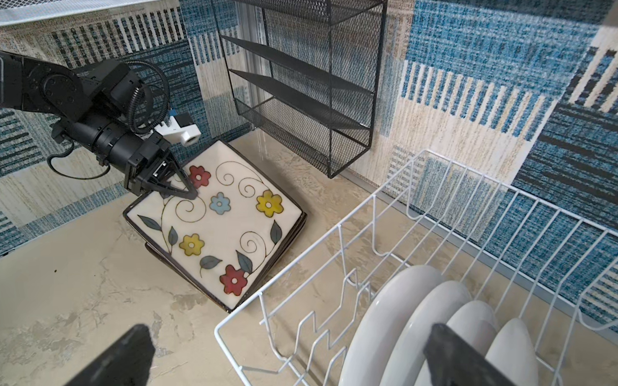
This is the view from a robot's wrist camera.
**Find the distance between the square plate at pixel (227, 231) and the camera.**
47.1 centimetres

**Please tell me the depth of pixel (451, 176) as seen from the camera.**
52.4 centimetres

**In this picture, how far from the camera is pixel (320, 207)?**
60.9 centimetres

